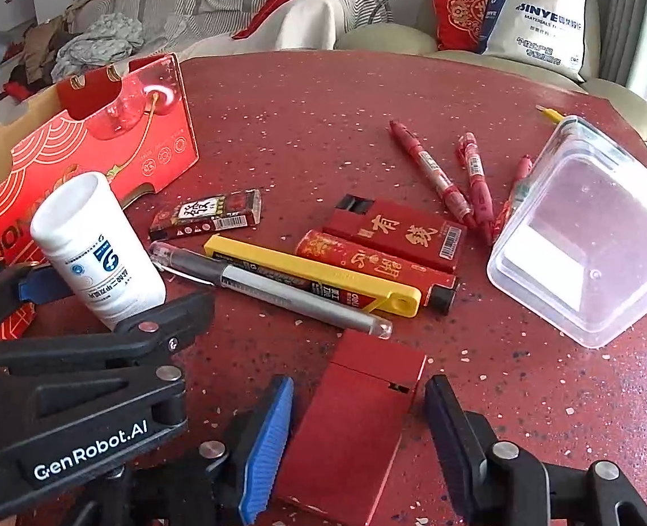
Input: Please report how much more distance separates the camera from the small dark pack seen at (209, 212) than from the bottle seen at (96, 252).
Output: 74 mm
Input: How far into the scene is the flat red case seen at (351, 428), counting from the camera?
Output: 107 mm
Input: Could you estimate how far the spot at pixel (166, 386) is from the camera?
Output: 79 mm
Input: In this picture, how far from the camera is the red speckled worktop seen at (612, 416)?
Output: 100 mm
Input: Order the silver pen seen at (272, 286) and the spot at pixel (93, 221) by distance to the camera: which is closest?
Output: the spot at pixel (93, 221)
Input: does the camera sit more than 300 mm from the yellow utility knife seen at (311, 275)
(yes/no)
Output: no
